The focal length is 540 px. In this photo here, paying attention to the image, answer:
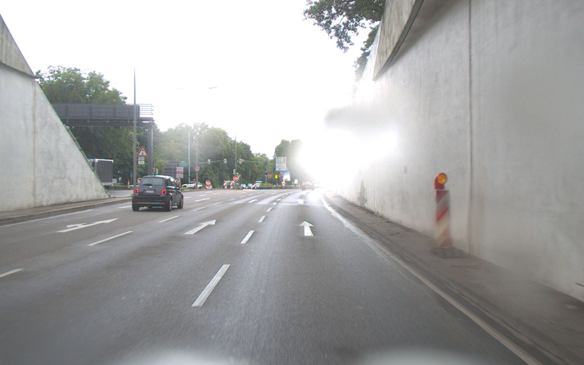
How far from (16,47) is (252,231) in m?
11.2

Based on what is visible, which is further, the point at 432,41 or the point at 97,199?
the point at 97,199

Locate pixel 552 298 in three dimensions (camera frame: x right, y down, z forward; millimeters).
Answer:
(3064, 1300, 6278)

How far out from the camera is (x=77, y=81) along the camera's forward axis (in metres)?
64.8

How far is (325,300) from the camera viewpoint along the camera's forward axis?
668 centimetres

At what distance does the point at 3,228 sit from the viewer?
13.9 m

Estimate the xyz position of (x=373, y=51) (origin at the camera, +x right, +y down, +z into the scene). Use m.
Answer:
(3.41, -5.22, 22.36)

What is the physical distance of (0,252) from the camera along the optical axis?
30.1 feet

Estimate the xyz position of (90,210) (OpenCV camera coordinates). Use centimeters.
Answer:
(-758, 101, 2039)

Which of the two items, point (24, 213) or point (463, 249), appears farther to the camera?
point (24, 213)

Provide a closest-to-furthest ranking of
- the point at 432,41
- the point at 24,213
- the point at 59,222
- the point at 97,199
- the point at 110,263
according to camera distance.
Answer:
1. the point at 110,263
2. the point at 432,41
3. the point at 59,222
4. the point at 24,213
5. the point at 97,199

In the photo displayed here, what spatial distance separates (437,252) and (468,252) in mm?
635

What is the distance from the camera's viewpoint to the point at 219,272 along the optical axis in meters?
8.39

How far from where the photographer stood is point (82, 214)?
729 inches

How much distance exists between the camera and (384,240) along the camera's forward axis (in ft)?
43.7

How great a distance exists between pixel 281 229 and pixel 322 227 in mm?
1881

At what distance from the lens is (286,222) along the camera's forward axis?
1758 cm

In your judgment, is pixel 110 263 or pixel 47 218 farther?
pixel 47 218

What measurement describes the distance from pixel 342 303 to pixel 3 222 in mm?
12438

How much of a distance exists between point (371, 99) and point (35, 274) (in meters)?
17.0

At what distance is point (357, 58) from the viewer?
43260 mm

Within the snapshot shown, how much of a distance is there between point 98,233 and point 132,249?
282 centimetres

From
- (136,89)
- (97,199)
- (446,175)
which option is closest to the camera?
(446,175)
